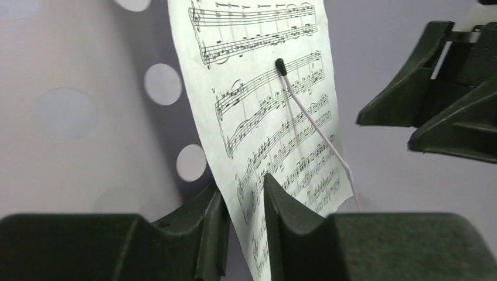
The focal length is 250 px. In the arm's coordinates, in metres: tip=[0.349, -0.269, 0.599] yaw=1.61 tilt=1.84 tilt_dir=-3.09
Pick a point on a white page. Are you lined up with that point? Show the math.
White page: pixel (233, 35)
Spot straight below the gripper: (246, 174)
Offset right in the image ≈ -0.011 m
Offset up in the image ≈ 0.040 m
Image right, in the arm's axes = (cos(yaw), sin(yaw)) = (cos(1.61), sin(1.61)) = (-0.039, 0.999)
Image up, in the arm's axes = (-sin(yaw), cos(yaw)) = (-0.999, -0.039)
Move = offset right * image right + offset up * image up = -0.011 * (-0.039, 0.999) + 0.040 * (-0.999, -0.039) = (-0.040, -0.013) m
Target = tip + move = (0.349, -0.269) + (-0.040, -0.013) = (0.309, -0.282) m
Distance to move = sqrt((-0.040)^2 + (-0.013)^2) = 0.042 m
Lined up (within 0.02 m)? 0.042 >= 0.02, so no
